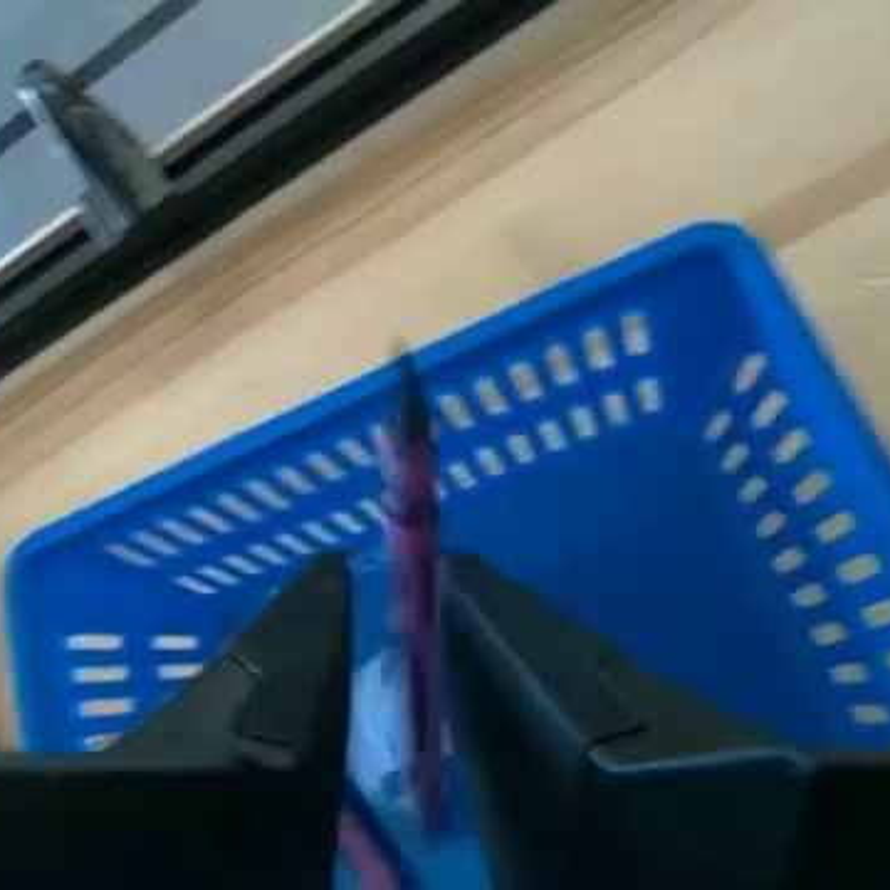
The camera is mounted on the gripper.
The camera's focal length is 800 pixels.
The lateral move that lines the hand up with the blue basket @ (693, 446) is 0.065 m to the right.
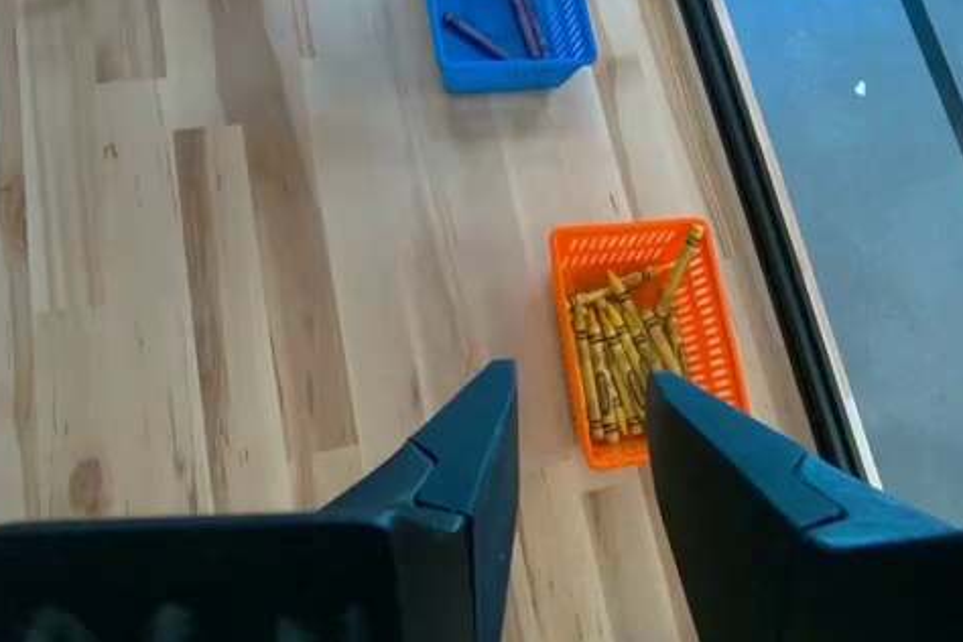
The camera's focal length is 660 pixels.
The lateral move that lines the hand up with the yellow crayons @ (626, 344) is 0.053 m to the right.
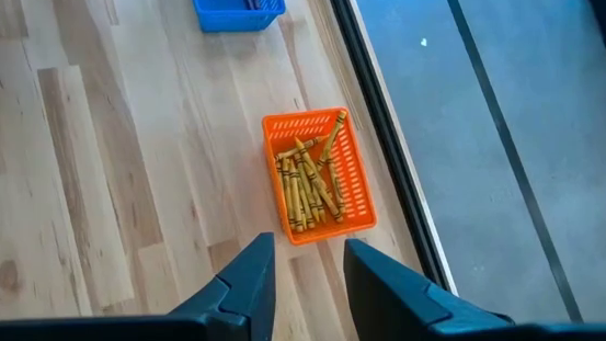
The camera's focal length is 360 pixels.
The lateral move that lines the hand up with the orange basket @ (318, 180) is 0.034 m to the right.
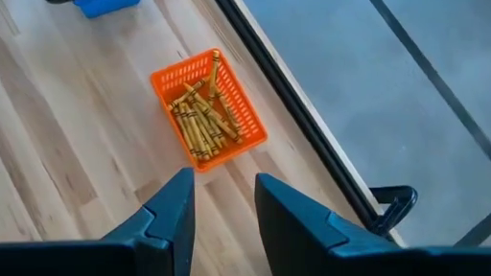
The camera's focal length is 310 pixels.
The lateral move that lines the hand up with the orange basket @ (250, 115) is 0.059 m to the right.
